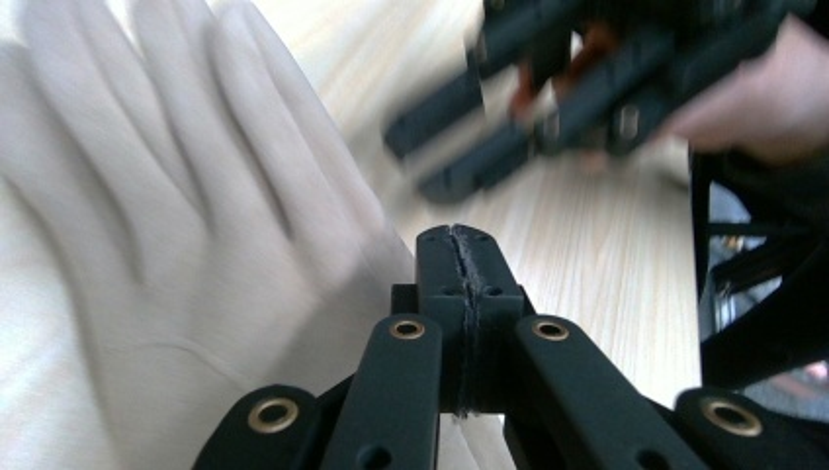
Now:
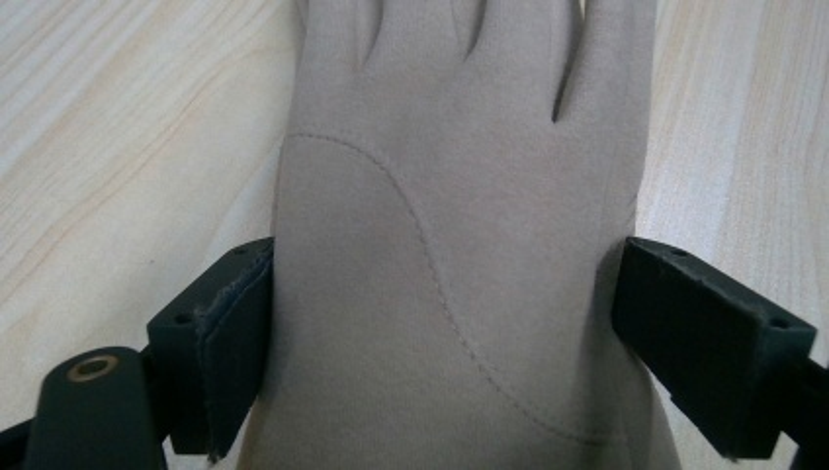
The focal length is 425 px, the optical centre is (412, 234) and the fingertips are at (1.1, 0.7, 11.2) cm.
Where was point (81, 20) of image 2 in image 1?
out of view
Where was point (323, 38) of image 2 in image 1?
[97, 265]
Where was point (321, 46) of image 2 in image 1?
[98, 274]
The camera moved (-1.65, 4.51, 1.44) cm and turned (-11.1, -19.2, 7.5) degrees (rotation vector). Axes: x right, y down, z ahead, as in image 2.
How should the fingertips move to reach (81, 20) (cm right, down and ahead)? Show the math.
Match in image 1: out of view, so can't triangulate
Estimated depth ≈ 13.5 cm
Right of the camera ≈ -10.7 cm
Down from the camera ≈ -6.9 cm
From the fingertips = (right, down, depth) - fingertips = (-10.7, -6.9, 13.5) - (1.1, 0.7, 11.2) = (-11.8, -7.6, 2.3) cm
Would the fingertips close on that exact spot? no
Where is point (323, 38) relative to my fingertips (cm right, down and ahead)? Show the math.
Match in image 1: (97, 265)
Lens distortion: small
Without the rotation = (97, 265) rotated by (11.1, 19.2, -7.5) degrees = (280, 210)
Shift in y = 210 - 38 = 172 px
Pixels from centre = 210 - 234 = -24 px
Depth = (focal length · move down - pixels from centre · move ahead) / shift = (425 · 4.51 - (-24) · 1.44) / 172 = (1916.75 - (-34.56)) / 172 = 1951.31 / 172 = 11.3 cm
Right of the camera = (x - centre x) · depth / focal length = (323 - 412) · 11.3 / 425 = -2.4 cm
Down from the camera = (y - centre y) · depth / focal length = (38 - 234) · 11.3 / 425 = -5.2 cm
From the fingertips = (right, down, depth) - fingertips = (-2.4, -5.2, 11.3) - (1.1, 0.7, 11.2) = (-3.5, -5.9, 0.1) cm
Would the fingertips close on that exact spot? no
